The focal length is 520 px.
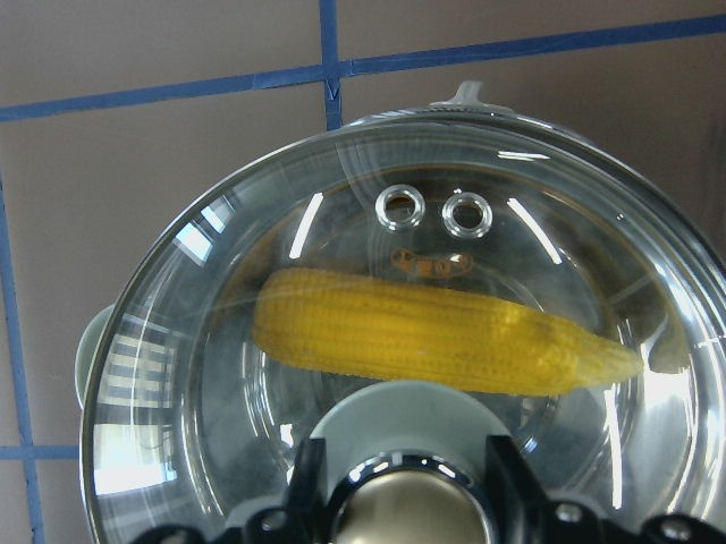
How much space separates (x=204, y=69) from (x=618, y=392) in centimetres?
30.8

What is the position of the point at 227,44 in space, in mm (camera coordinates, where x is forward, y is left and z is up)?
(332, 90, 142)

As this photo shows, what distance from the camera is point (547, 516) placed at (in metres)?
0.110

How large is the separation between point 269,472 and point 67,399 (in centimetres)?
19.9

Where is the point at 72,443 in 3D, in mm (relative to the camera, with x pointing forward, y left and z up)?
(367, 209, -123)

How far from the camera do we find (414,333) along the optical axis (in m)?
0.232

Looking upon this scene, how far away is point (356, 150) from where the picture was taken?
0.202 metres

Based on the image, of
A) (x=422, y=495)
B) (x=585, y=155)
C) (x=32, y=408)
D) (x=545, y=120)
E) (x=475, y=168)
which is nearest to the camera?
(x=422, y=495)

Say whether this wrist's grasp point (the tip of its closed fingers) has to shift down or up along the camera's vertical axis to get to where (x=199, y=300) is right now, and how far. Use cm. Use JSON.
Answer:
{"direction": "up", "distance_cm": 4.7}

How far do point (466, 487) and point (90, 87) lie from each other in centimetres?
34.7

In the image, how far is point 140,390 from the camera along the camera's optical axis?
206mm

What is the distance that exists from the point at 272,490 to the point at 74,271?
0.217 metres

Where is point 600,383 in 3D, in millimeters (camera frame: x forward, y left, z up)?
(235, -104, -52)

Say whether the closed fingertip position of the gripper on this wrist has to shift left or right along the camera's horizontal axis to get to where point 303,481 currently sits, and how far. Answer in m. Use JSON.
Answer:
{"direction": "left", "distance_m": 0.027}

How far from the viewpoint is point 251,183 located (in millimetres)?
199

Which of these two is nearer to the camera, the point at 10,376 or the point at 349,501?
the point at 349,501

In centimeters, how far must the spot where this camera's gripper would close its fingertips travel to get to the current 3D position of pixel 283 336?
9.8

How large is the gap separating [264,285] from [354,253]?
0.146 feet

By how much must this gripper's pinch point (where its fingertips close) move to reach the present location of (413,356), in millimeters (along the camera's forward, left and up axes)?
(73, -9, 21)

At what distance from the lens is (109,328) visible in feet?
0.633

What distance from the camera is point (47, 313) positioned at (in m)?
0.363

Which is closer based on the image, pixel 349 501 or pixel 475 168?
pixel 349 501

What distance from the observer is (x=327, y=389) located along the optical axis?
278 mm

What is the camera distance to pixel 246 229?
0.209 meters

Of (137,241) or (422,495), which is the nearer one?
(422,495)

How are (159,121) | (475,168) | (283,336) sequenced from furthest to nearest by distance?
1. (159,121)
2. (283,336)
3. (475,168)

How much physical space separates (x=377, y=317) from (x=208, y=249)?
3.09 inches
